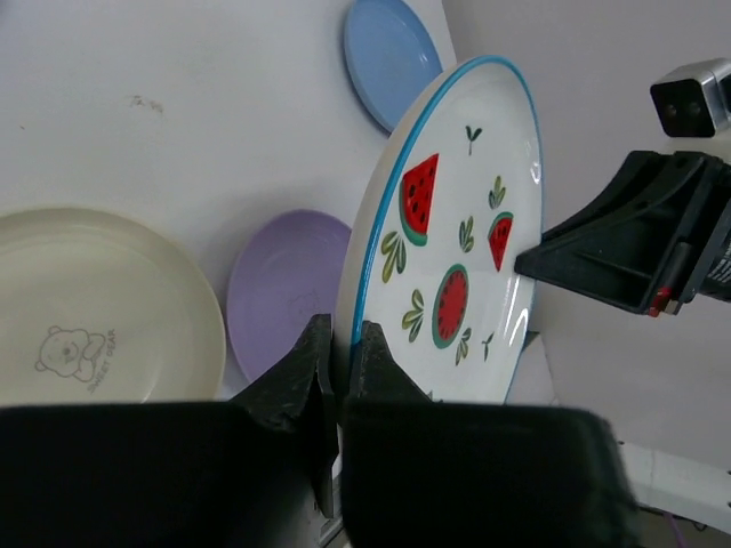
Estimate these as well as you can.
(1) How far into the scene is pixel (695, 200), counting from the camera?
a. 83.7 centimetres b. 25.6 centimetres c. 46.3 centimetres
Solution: b
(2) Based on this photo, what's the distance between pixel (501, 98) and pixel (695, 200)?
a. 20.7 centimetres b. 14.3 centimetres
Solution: b
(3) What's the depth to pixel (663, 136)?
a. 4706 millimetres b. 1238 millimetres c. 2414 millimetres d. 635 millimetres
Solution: d
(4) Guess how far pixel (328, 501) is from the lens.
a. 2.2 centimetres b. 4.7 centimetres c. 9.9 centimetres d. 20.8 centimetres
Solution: c
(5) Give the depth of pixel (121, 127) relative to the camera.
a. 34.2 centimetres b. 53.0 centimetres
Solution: a
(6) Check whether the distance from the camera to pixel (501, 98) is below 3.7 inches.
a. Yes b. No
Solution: b
